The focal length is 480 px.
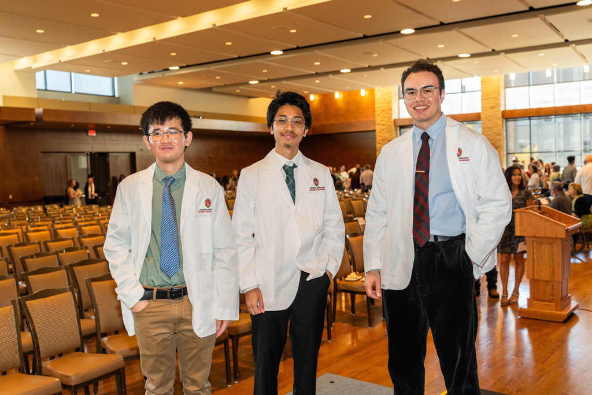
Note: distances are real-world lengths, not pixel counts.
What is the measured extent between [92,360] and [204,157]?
19461mm

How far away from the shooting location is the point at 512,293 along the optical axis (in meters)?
5.82

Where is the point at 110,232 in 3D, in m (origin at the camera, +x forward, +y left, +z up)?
(2.23, 0.87, -0.16)

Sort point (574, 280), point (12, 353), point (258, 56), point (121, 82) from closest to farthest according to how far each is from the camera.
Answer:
point (12, 353) → point (574, 280) → point (258, 56) → point (121, 82)

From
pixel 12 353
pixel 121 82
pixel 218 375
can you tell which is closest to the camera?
pixel 12 353

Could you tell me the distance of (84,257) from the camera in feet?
18.2

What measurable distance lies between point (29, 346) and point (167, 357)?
1922 millimetres

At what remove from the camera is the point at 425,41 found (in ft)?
36.8

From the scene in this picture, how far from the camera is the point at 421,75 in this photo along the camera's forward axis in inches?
88.5

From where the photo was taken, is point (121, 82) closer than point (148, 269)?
No

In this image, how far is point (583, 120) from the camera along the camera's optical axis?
62.3 ft

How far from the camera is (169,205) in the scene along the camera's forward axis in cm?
223

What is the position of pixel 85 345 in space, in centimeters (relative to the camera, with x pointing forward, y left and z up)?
(489, 216, -152)

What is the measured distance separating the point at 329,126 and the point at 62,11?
17.1m

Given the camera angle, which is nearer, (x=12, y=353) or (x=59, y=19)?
(x=12, y=353)

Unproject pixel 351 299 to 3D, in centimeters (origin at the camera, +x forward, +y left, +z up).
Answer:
(567, -66, -122)

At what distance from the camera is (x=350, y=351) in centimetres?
441

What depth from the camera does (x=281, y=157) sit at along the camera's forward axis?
2.49 m

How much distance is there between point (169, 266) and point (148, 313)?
9.1 inches

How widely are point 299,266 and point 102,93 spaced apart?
19.3 m

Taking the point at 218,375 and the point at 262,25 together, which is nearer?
the point at 218,375

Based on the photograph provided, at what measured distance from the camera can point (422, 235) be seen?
87.7 inches

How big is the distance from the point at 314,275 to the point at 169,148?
0.94 m
